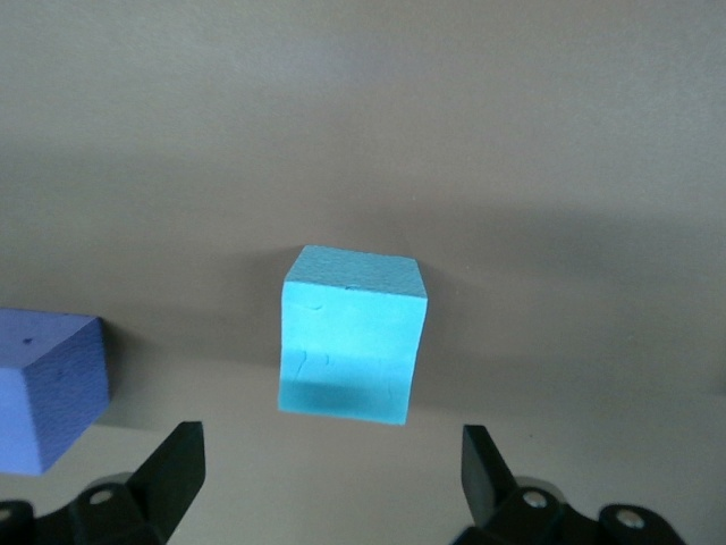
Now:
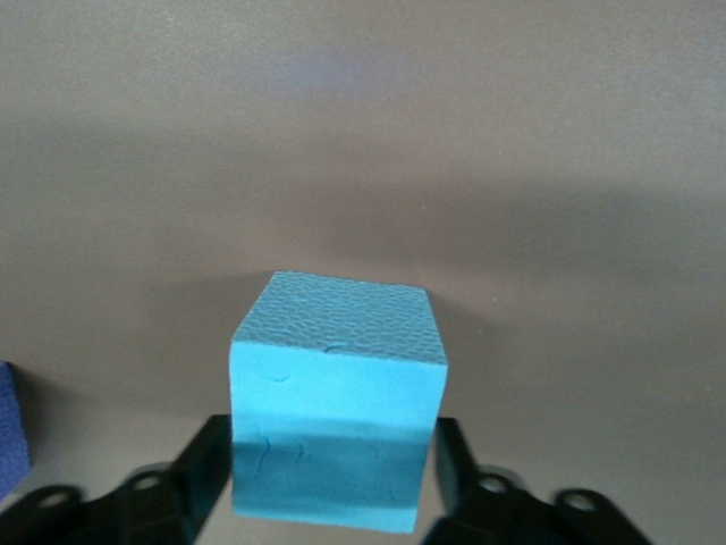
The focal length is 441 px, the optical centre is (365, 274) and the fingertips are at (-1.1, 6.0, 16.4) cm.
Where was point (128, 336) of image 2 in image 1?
[193, 295]
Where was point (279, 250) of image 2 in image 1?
[308, 230]
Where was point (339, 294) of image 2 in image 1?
[353, 260]
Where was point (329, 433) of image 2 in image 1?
[348, 346]
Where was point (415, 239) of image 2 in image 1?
[408, 221]
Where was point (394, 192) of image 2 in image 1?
[393, 187]
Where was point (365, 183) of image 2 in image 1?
[372, 180]
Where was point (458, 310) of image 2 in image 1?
[440, 274]
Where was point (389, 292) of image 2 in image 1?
[389, 260]
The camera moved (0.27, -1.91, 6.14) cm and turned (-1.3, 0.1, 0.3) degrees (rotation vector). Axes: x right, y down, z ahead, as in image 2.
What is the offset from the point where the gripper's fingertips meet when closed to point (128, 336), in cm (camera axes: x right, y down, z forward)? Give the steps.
In image 1: (193, 295)
Lens distortion: small
Corrected for the turn = (193, 295) rotated by (1.3, -0.1, -0.3) degrees = (192, 286)
Parallax in x = 192 - 128 = 64 px
Pixels from centre = 192 - 365 = -173 px
Depth = (focal length * move right - pixels from centre * move ahead) / parallax = (441 * 0.27 - (-173) * 6.14) / 64 = (119.07 - (-1062.22)) / 64 = 1181.29 / 64 = 18.5 cm
Right of the camera = (x - centre x) * depth / focal length = (128 - 365) * 18.5 / 441 = -9.9 cm
Down from the camera = (y - centre y) * depth / focal length = (336 - 274) * 18.5 / 441 = 2.6 cm
From the fingertips = (right, down, depth) - fingertips = (-9.9, 2.6, 18.5) - (-1.1, 6.0, 16.4) = (-8.8, -3.4, 2.1) cm
If I closed now, would that point be between the fingertips? no
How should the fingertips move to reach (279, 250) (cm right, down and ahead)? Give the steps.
In image 1: (308, 230)
Lens distortion: small
Corrected for the turn = (308, 230) rotated by (1.3, -0.1, -0.3) degrees = (307, 220)
Parallax in y = 220 - 250 = -30 px
Pixels from centre = 220 - 274 = -54 px
Depth = (focal length * move down - pixels from centre * move ahead) / parallax = (441 * (-1.91) - (-54) * 6.14) / (-30) = (-842.31 - (-331.56)) / (-30) = -510.75 / (-30) = 17.0 cm
Right of the camera = (x - centre x) * depth / focal length = (279 - 365) * 17.0 / 441 = -3.3 cm
Down from the camera = (y - centre y) * depth / focal length = (250 - 274) * 17.0 / 441 = -0.9 cm
From the fingertips = (right, down, depth) - fingertips = (-3.3, -0.9, 17.0) - (-1.1, 6.0, 16.4) = (-2.2, -6.9, 0.6) cm
If I closed now, would that point be between the fingertips? no
